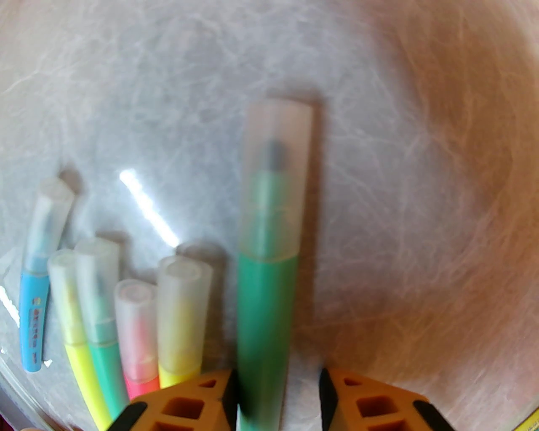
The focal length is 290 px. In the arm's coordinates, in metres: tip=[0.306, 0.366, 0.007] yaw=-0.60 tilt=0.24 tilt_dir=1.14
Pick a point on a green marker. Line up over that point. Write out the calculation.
Green marker: pixel (278, 135)
Where the gripper would land: (278, 371)
Error right in the picture ≈ 0.000 m
Error up in the picture ≈ 0.075 m
Picture right, in the arm's axes = (cos(yaw), sin(yaw)) = (cos(-0.60), sin(-0.60)) = (0.825, -0.565)
Picture up, in the arm's axes = (-sin(yaw), cos(yaw)) = (0.565, 0.825)
Move = error right · picture right + error up · picture up = 0.000 · (0.825, -0.565) + 0.075 · (0.565, 0.825) = (0.042, 0.062) m
New position = tip + move = (0.306, 0.366) + (0.042, 0.062) = (0.348, 0.428) m
Distance to move = √(0.042² + 0.062²) = 0.075 m
Lined up before moving (within 0.02 m)? 0.075 ≥ 0.02, so no
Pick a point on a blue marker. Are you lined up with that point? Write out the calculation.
Blue marker: pixel (55, 196)
Where the gripper would land: (278, 371)
Error right in the picture ≈ -0.072 m
Error up in the picture ≈ 0.065 m
Picture right, in the arm's axes = (cos(yaw), sin(yaw)) = (cos(-0.60), sin(-0.60)) = (0.825, -0.565)
Picture up, in the arm's axes = (-sin(yaw), cos(yaw)) = (0.565, 0.825)
Move = error right · picture right + error up · picture up = -0.072 · (0.825, -0.565) + 0.065 · (0.565, 0.825) = (-0.023, 0.094) m
New position = tip + move = (0.306, 0.366) + (-0.023, 0.094) = (0.283, 0.460) m
Distance to move = √((-0.023)² + 0.094²) = 0.097 m
Lined up (within 0.02 m)? 0.097 ≥ 0.02, so no
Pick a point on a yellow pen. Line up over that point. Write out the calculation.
Yellow pen: pixel (60, 265)
Where the gripper would land: (278, 371)
Error right in the picture ≈ -0.074 m
Error up in the picture ≈ 0.040 m
Picture right, in the arm's axes = (cos(yaw), sin(yaw)) = (cos(-0.60), sin(-0.60)) = (0.825, -0.565)
Picture up, in the arm's axes = (-sin(yaw), cos(yaw)) = (0.565, 0.825)
Move = error right · picture right + error up · picture up = -0.074 · (0.825, -0.565) + 0.040 · (0.565, 0.825) = (-0.038, 0.075) m
New position = tip + move = (0.306, 0.366) + (-0.038, 0.075) = (0.268, 0.441) m
Distance to move = √((-0.038)² + 0.075²) = 0.084 m
Lined up before moving (within 0.02 m)? 0.084 ≥ 0.02, so no
